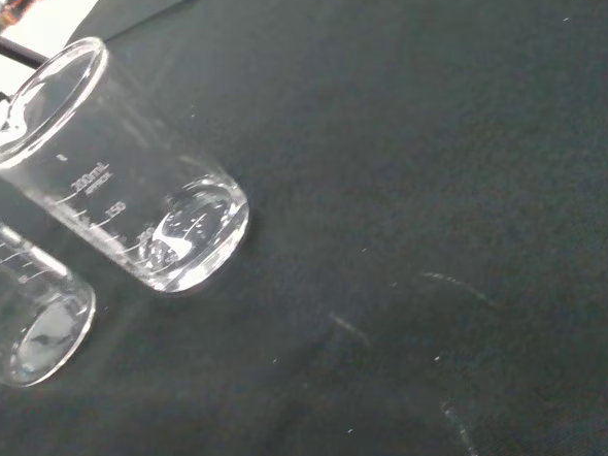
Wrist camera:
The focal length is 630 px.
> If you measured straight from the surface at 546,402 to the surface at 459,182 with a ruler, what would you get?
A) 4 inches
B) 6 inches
A) 4 inches
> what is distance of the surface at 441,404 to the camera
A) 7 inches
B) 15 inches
A) 7 inches
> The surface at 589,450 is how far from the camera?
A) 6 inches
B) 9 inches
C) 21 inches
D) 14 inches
A) 6 inches
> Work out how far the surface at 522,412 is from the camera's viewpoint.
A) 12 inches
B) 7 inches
B) 7 inches
